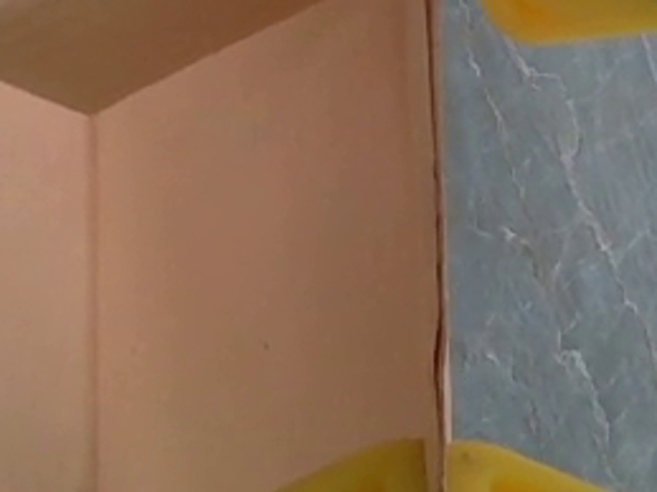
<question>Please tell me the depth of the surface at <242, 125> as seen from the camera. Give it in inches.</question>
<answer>Approximately 6 inches.</answer>
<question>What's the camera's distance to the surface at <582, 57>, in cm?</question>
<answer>Approximately 34 centimetres.</answer>
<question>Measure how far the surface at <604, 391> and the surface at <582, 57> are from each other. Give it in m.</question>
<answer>Approximately 0.12 metres.</answer>
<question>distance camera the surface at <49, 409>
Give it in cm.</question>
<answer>Approximately 20 centimetres.</answer>
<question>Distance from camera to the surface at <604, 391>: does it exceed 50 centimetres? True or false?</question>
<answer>False.</answer>
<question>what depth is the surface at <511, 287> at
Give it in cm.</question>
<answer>Approximately 31 centimetres.</answer>
